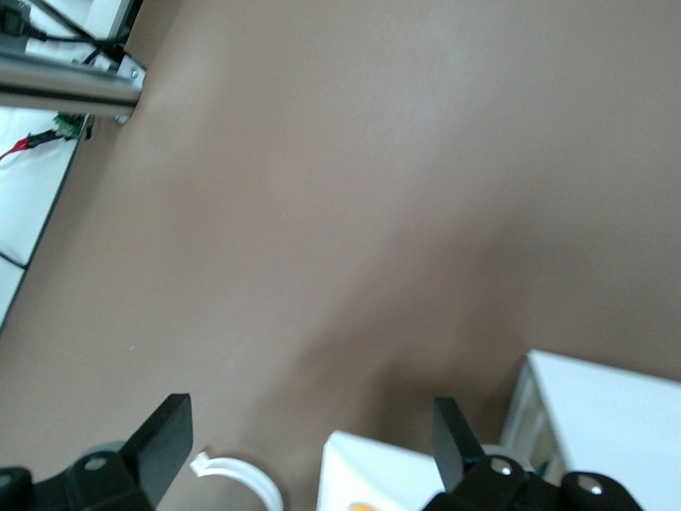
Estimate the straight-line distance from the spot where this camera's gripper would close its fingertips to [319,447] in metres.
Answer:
0.485

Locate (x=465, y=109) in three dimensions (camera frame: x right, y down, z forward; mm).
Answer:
(130, -157, 434)

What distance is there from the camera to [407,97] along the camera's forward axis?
444 mm

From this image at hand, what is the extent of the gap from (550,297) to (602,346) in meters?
0.084

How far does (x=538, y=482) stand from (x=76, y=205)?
647 millimetres

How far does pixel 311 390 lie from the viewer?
57.3 cm

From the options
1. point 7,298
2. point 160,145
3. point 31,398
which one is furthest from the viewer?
point 31,398

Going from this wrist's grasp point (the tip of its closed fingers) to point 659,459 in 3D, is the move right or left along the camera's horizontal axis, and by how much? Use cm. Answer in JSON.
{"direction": "right", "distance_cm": 26.9}

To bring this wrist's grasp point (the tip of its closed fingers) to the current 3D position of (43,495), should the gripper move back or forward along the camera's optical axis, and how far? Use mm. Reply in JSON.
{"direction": "back", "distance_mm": 63}

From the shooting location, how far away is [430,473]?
0.309m

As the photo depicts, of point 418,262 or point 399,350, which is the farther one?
point 399,350

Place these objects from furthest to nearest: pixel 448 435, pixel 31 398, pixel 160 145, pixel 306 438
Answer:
pixel 31 398 → pixel 306 438 → pixel 160 145 → pixel 448 435

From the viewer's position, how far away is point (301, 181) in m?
0.494

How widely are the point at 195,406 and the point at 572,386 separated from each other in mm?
515

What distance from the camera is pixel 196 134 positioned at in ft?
1.663

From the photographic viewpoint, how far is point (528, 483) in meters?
0.101

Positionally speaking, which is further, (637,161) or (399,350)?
(399,350)

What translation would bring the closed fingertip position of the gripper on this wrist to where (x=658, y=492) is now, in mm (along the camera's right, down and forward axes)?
(241, 112, 136)

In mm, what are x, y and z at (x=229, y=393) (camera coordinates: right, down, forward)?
(-168, 201, 605)

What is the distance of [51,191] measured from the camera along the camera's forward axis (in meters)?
0.573

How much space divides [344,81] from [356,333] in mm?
304

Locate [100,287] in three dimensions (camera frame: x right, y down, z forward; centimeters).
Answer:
(-35.8, 4.5, 60.3)

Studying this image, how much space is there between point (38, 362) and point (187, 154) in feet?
1.506

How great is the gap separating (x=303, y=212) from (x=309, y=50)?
181 mm

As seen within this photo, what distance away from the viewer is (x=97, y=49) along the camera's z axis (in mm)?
495

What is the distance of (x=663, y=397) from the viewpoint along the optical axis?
0.430 metres

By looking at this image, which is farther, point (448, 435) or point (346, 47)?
point (346, 47)
